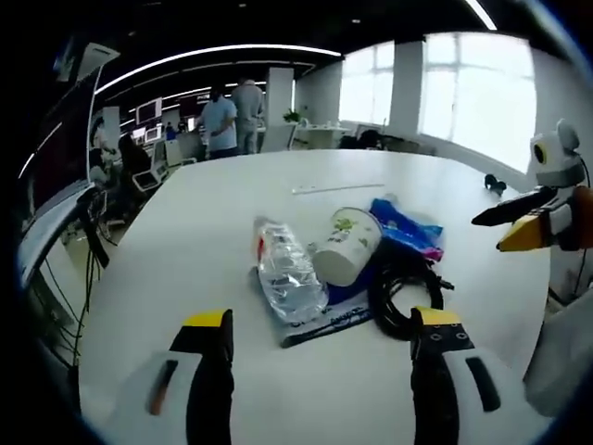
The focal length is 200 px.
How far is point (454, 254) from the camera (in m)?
0.292
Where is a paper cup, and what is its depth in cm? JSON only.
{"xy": [340, 257], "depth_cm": 19.3}
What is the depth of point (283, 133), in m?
1.800
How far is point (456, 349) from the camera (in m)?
0.056
